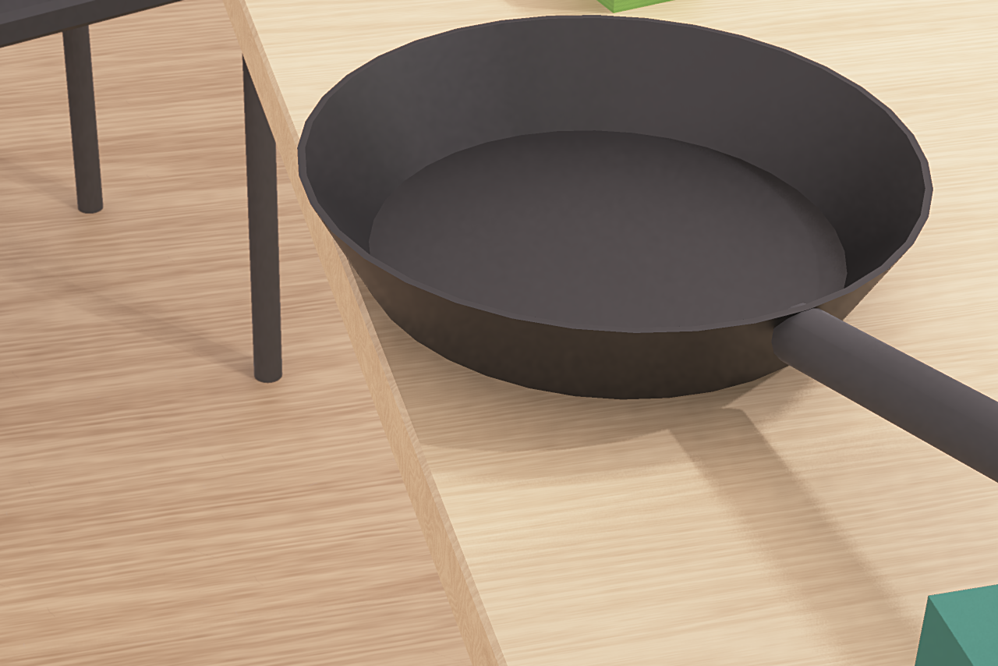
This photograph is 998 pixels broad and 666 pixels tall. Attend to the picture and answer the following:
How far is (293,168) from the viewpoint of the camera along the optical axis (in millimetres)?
926

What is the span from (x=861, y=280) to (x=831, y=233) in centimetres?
10.6

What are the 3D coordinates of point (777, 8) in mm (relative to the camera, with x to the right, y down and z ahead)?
(133, -155, 1034)

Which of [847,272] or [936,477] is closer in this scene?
[936,477]

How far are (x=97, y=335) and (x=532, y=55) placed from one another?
1.335 metres

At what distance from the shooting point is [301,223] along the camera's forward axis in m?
2.367

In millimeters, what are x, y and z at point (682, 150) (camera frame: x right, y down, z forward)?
(77, -77, 908)

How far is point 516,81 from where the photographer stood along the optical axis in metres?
0.912

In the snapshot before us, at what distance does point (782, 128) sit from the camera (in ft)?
2.929

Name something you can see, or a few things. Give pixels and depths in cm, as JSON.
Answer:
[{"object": "pan", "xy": [633, 214], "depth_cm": 86.3}]

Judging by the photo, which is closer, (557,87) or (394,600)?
(557,87)

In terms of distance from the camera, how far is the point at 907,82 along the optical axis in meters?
0.975

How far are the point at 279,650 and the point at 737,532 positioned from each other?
45.11 inches

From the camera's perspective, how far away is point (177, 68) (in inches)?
104.62

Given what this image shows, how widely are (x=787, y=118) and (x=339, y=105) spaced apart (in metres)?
0.186

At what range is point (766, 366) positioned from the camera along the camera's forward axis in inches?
30.34

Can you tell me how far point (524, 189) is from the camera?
876mm

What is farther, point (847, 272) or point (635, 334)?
point (847, 272)
